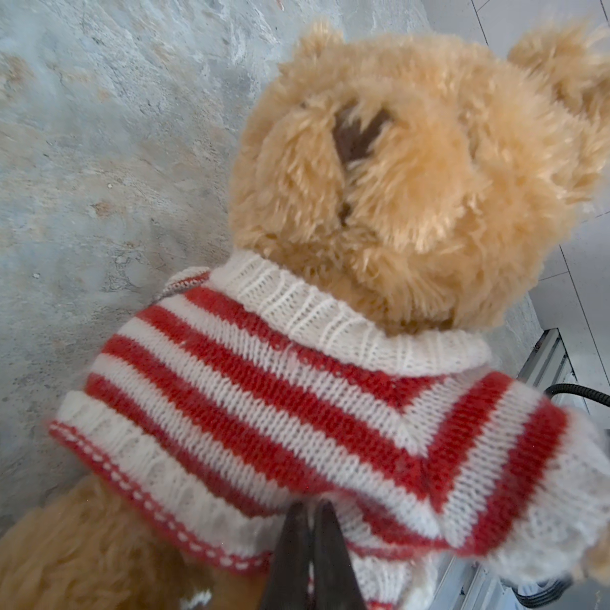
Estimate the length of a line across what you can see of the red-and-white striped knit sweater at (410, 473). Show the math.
Real span ≈ 13.9 cm
Opposite edges: (97, 359), (595, 541)
Apparent span = √((595 − 97)² + (541 − 359)²) = 530 px
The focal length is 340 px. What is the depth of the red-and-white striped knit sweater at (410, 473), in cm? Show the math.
Depth = focal length × real span / apparent span = 340 × 13.9 / 530 = 8.9 cm
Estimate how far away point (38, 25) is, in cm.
16.0
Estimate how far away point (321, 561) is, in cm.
6.7
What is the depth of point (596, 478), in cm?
7.4
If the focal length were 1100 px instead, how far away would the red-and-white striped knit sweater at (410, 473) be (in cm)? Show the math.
Depth = focal length × real span / apparent span = 1100 × 13.9 / 530 = 28.8 cm
